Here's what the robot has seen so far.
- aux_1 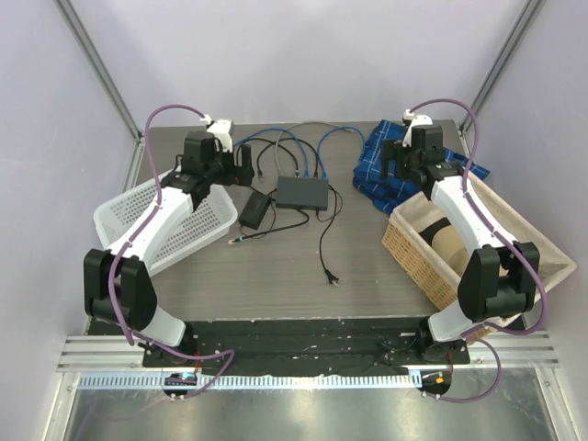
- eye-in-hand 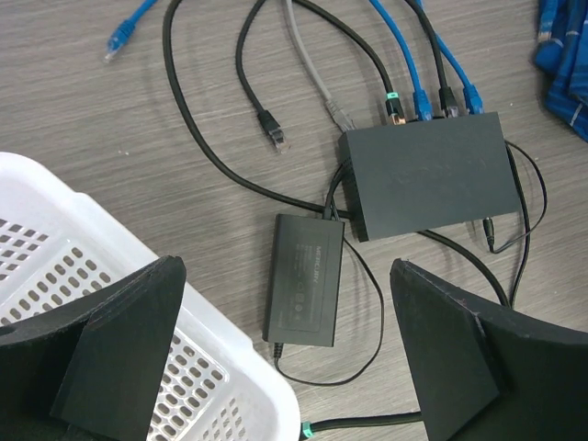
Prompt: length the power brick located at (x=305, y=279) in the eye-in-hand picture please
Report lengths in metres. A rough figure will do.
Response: 0.10 meters

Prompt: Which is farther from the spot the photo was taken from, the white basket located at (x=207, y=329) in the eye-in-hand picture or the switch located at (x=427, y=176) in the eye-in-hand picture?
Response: the switch

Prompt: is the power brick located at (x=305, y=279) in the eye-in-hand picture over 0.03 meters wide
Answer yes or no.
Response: yes

